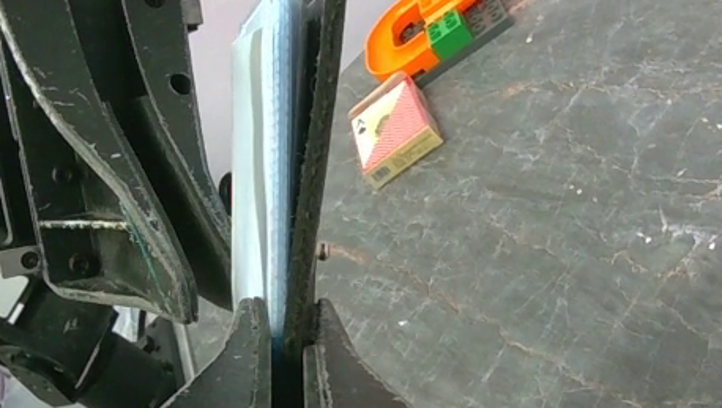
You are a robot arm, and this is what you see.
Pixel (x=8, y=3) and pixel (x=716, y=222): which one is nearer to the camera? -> pixel (x=8, y=3)
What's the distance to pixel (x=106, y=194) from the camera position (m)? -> 0.200
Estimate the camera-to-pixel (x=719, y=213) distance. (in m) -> 0.342
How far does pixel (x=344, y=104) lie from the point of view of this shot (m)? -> 0.694
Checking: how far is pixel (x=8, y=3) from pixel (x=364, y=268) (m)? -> 0.334
